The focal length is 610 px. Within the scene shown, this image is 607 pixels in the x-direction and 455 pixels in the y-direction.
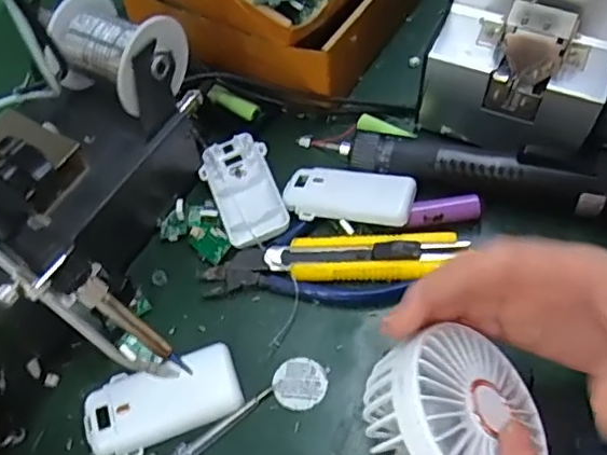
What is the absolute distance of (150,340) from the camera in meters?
0.285

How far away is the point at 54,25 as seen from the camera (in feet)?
1.277

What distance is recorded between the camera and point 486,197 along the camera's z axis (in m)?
0.440

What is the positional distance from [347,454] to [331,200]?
172mm

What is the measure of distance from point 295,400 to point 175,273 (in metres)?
0.127

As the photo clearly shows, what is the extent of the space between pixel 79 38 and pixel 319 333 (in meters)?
0.246

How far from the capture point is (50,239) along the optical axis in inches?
10.40

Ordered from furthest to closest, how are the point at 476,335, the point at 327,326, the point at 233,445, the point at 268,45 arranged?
1. the point at 268,45
2. the point at 327,326
3. the point at 233,445
4. the point at 476,335

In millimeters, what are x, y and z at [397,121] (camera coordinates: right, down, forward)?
(77, -87, 496)

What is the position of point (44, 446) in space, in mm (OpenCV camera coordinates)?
(-159, 135, 374)

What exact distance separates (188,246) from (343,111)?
167 mm

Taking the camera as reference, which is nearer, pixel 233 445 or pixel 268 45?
pixel 233 445

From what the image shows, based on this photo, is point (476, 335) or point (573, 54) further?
point (573, 54)

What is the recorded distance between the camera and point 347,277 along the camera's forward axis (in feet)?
1.350

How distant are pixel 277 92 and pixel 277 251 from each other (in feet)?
0.487

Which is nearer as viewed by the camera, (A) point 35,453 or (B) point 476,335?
(B) point 476,335

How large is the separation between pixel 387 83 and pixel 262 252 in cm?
21.4

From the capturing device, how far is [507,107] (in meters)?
0.429

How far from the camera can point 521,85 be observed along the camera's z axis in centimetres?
41.3

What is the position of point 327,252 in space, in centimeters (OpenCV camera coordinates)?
(1.6, 1.7, 41.8)

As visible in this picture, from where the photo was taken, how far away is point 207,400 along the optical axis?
0.371 m

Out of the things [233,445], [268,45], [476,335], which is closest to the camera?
[476,335]

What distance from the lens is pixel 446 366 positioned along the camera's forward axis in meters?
0.273
